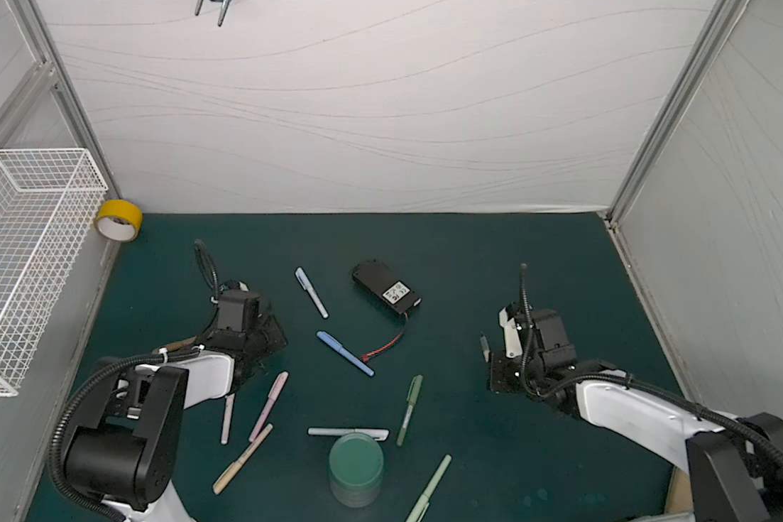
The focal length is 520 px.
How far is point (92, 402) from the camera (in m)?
0.501
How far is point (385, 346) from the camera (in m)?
1.011
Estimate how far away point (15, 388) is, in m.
0.598
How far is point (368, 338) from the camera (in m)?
1.025
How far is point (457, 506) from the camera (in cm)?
82.7
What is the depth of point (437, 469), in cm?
85.8
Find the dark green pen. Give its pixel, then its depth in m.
(412, 393), 0.942 m
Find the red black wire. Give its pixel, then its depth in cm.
(365, 358), 99.4 cm
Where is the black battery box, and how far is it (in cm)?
(393, 292), 107.4 cm
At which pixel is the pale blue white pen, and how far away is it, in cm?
(380, 435), 89.5 cm
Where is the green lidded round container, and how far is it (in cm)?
(356, 461), 76.7 cm
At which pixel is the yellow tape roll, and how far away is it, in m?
(114, 222), 1.219 m
